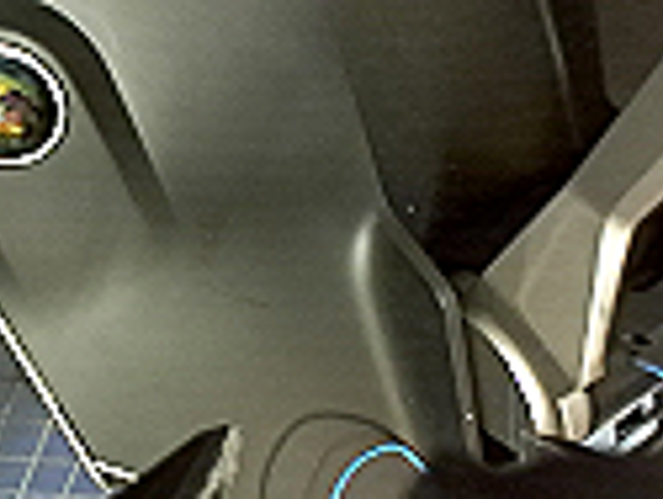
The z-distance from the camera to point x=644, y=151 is 0.193 m.
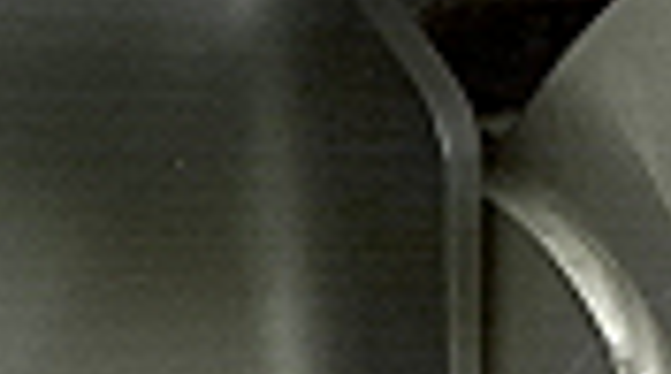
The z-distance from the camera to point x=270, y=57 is 0.160 m.
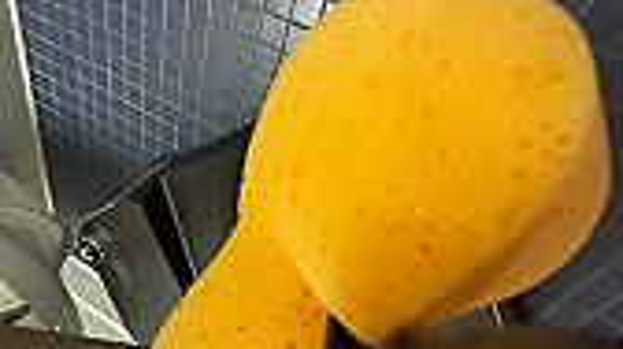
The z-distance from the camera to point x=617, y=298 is 0.463 m.
